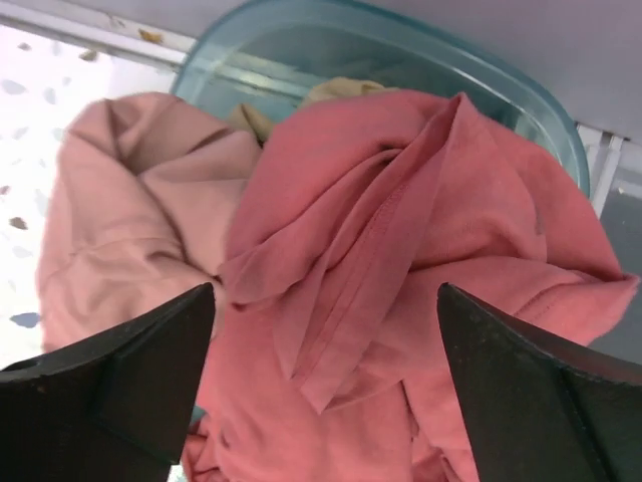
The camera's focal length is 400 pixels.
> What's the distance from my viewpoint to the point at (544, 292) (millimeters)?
173 mm
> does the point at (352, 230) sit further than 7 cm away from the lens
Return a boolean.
true
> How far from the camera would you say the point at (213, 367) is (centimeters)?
19.4 cm
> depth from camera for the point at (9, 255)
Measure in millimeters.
290 mm
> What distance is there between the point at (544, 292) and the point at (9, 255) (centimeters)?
35.3 cm
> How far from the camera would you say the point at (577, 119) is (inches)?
11.6 in
